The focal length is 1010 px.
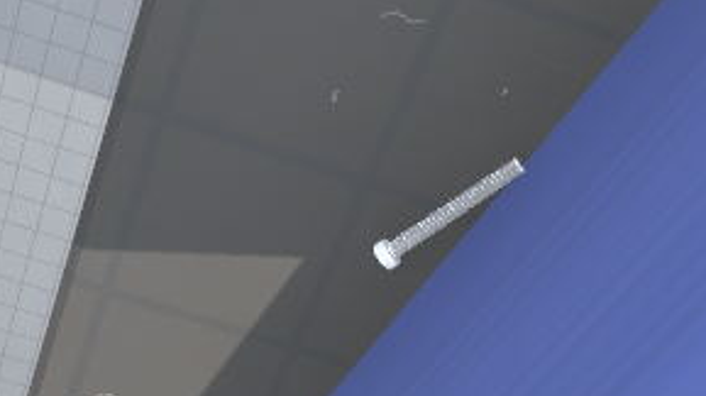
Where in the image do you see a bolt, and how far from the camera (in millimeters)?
(445, 213), 158 millimeters

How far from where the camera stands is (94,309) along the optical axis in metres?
0.17

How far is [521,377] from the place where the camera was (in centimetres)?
12.7

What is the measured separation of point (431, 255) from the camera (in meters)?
0.17

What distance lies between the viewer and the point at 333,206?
16.0 centimetres

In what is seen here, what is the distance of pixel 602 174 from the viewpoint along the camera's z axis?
137 millimetres

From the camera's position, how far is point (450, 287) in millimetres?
158

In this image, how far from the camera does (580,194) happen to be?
0.457 ft
